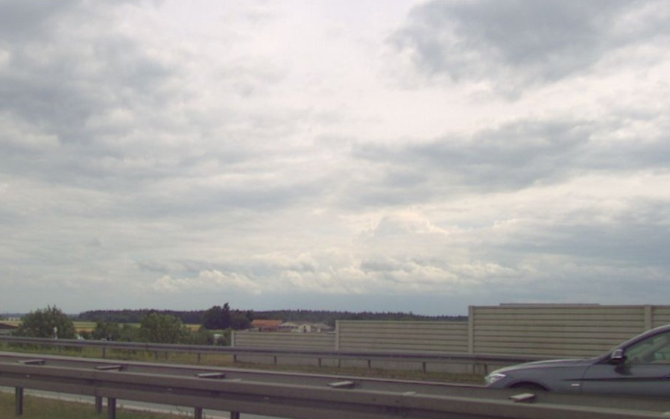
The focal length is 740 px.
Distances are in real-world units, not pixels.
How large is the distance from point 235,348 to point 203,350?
130 centimetres

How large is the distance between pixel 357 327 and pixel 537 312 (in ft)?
20.3

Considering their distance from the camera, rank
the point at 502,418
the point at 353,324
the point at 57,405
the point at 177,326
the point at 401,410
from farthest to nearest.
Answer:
the point at 177,326 > the point at 353,324 > the point at 57,405 > the point at 401,410 > the point at 502,418

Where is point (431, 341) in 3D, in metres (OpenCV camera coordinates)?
(3.11, 4.25, 24.71)

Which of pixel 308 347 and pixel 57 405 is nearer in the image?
pixel 57 405

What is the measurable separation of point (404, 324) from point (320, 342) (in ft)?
11.5

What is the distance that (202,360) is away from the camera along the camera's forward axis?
31531mm

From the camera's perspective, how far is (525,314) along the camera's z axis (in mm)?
23213

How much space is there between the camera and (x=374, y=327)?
85.0 ft

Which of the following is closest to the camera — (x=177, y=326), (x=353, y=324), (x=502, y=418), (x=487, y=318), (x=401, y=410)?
(x=502, y=418)

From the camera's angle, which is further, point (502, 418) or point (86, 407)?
point (86, 407)

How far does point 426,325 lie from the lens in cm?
2486

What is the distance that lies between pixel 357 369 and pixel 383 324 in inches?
71.7

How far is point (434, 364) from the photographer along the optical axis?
76.0 ft

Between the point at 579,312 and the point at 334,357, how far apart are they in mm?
7703

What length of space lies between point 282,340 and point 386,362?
5.30m

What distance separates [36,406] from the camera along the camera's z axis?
11407mm

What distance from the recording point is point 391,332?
2557cm

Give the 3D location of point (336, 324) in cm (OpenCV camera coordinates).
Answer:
(4, 407, 2675)

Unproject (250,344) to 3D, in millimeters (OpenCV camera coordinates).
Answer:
(-3283, 5181, 28741)

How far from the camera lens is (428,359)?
915 inches

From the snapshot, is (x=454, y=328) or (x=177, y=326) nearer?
(x=454, y=328)

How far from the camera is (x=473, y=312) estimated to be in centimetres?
2408
